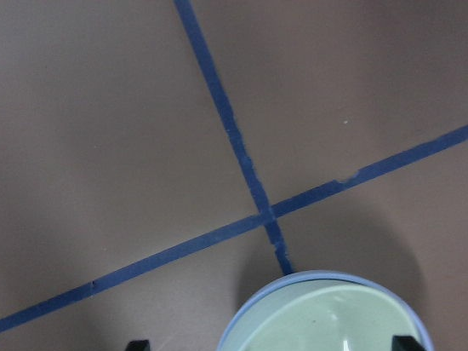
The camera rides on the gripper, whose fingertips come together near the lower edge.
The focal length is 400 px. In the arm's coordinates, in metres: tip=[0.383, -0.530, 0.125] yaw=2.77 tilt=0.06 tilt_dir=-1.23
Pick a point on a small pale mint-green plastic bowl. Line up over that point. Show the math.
Small pale mint-green plastic bowl: pixel (306, 344)
Spot straight below the gripper: (263, 272)
Gap right in the picture: about 0.028 m
Gap up in the picture: about -0.048 m
Picture right, in the arm's axes = (cos(yaw), sin(yaw)) = (cos(2.77), sin(2.77)) = (-0.932, 0.363)
Picture up, in the arm's axes = (-sin(yaw), cos(yaw)) = (-0.363, -0.932)
Move = gap right * picture right + gap up * picture up = 0.028 * (-0.932, 0.363) + (-0.048) * (-0.363, -0.932) = (-0.009, 0.055) m
Goal = tip + move = (0.383, -0.530) + (-0.009, 0.055) = (0.374, -0.475) m
Distance to move = sqrt((-0.009)^2 + 0.055^2) = 0.056 m
Lined up already (within 0.02 m)? 0.056 >= 0.02, so no
